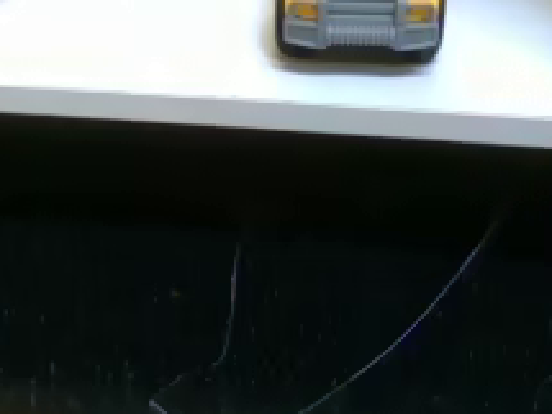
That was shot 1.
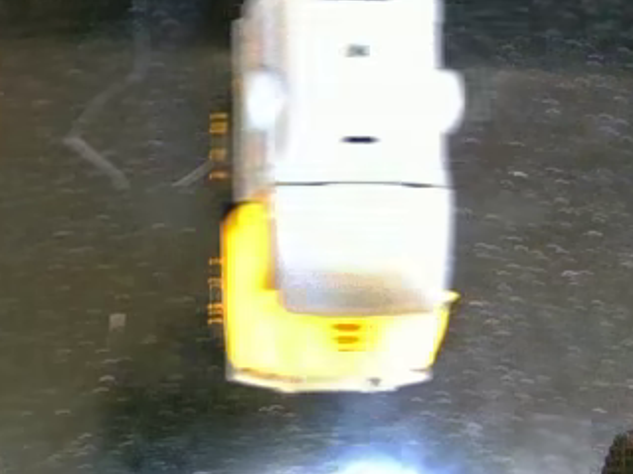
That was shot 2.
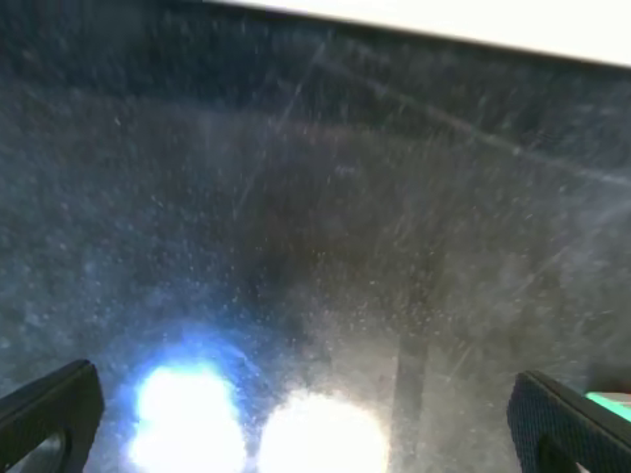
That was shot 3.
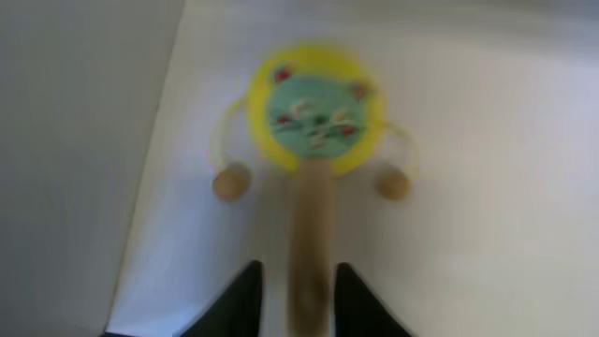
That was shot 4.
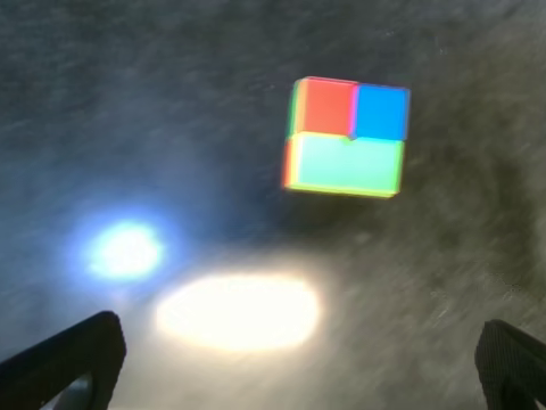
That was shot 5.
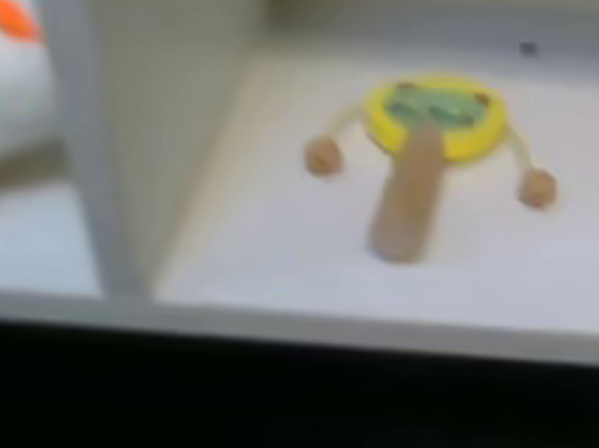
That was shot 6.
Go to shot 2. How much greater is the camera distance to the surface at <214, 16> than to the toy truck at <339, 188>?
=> Around 8 cm deeper.
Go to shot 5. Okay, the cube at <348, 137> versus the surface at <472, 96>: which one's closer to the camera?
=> It's the cube at <348, 137>.
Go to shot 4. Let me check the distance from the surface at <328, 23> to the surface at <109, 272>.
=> Estimated: 13 cm.
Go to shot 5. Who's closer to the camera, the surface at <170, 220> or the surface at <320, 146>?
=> The closer one is the surface at <320, 146>.
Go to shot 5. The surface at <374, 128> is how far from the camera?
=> Approximately 17 cm.
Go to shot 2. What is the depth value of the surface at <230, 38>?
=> 22 cm from the camera.
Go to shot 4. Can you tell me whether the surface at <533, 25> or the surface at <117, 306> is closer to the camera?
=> Should be the surface at <117, 306>.
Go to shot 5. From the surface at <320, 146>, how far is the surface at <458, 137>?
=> 10 cm
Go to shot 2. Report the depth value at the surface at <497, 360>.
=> It's about 21 cm away.
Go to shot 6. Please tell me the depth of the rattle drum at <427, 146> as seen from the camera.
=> Close to 31 cm.
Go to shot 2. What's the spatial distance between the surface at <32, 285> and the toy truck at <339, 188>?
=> 11 cm or so.
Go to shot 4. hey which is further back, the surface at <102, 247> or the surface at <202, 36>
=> It would be the surface at <202, 36>.
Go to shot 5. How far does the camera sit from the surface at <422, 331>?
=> Roughly 22 cm.
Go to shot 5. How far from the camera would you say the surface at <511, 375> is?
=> I'd estimate 8 cm.
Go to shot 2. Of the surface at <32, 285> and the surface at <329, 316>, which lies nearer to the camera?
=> The surface at <329, 316>, I think.
